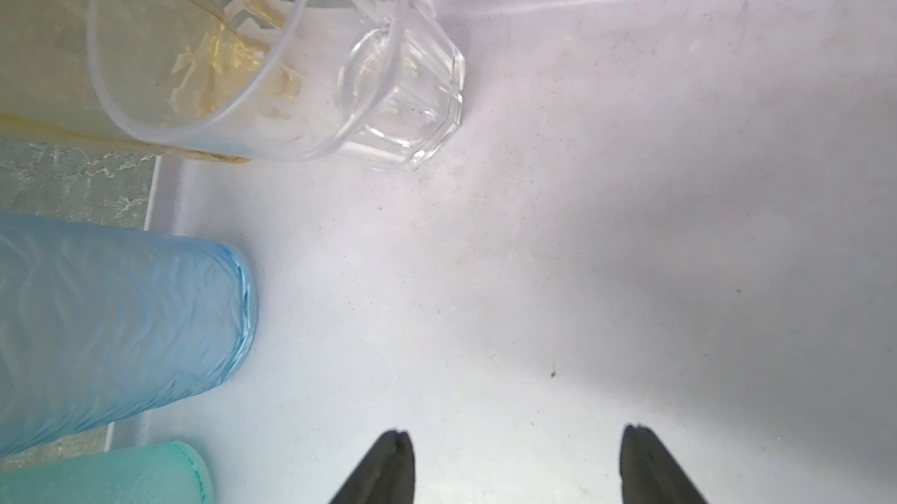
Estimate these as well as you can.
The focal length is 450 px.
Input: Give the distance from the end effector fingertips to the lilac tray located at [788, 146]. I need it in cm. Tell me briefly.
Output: Roughly 11.7 centimeters.
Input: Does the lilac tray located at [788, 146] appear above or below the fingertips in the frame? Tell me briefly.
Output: In the frame, the lilac tray located at [788, 146] is above the fingertips.
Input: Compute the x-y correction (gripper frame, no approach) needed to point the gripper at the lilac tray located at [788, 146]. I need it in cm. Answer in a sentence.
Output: Go 8.7 centimeters right and 3.8 centimeters up.
